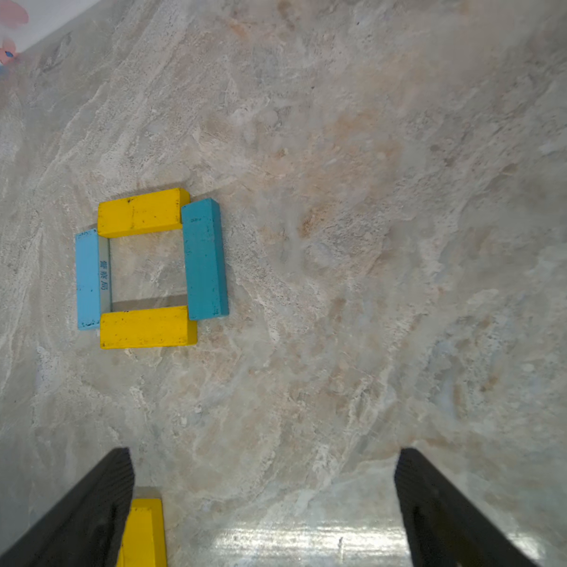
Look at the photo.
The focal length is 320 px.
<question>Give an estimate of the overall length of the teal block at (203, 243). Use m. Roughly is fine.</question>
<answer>0.09 m</answer>
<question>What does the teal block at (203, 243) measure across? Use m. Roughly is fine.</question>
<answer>0.03 m</answer>
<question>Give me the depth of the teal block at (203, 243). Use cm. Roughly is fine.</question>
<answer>26 cm</answer>
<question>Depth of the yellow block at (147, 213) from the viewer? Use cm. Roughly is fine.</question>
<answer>28 cm</answer>
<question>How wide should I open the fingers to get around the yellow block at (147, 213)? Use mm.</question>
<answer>32 mm</answer>
